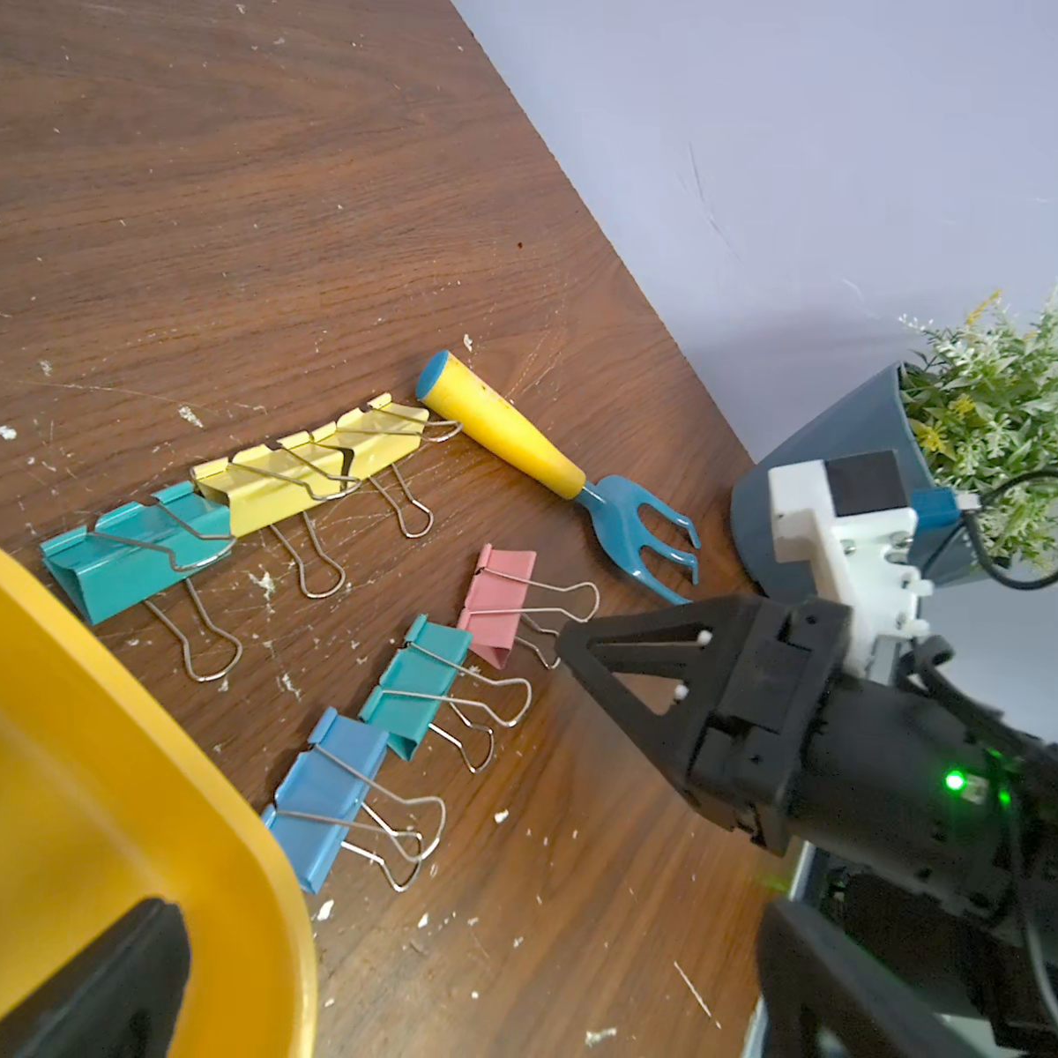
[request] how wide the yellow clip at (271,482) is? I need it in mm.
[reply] 29
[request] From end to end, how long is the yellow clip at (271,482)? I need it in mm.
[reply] 53
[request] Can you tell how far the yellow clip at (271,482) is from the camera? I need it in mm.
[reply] 223
